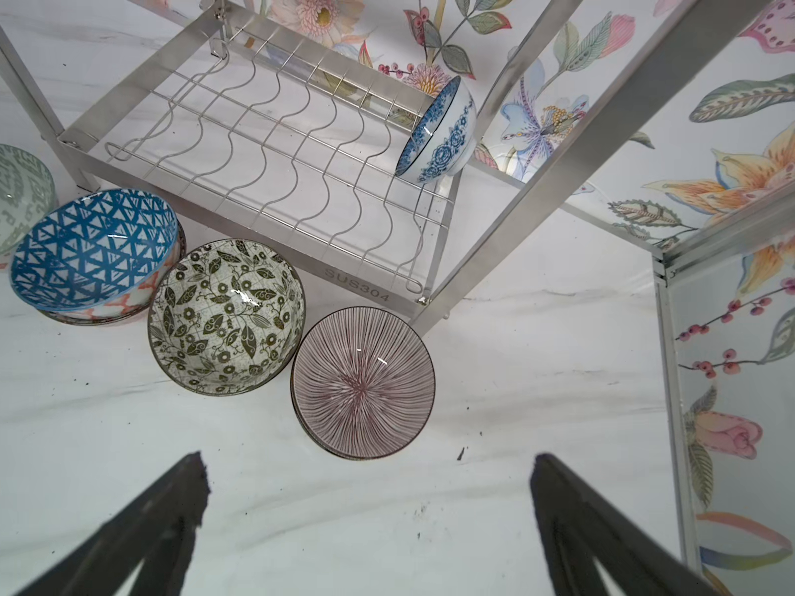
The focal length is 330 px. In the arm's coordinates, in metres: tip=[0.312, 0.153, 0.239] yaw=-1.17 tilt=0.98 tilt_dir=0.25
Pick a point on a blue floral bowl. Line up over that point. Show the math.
Blue floral bowl: at (439, 147)
Spot straight below the gripper: (308, 474)
Gap right in the picture ~ 0.108 m
Gap up in the picture ~ 0.277 m
Picture right, in the arm's axes = (cos(yaw), sin(yaw)) = (cos(-1.17), sin(-1.17)) = (0.390, -0.921)
Picture up, in the arm's axes = (-sin(yaw), cos(yaw)) = (0.921, 0.390)
Move = gap right * picture right + gap up * picture up = 0.108 * (0.390, -0.921) + 0.277 * (0.921, 0.390) = (0.297, 0.009) m
Goal = tip + move = (0.312, 0.153) + (0.297, 0.009) = (0.609, 0.162) m
Distance to move = sqrt(0.297**2 + 0.009**2) = 0.297 m
Lined up before moving (within 0.02 m)? 0.297 >= 0.02, so no
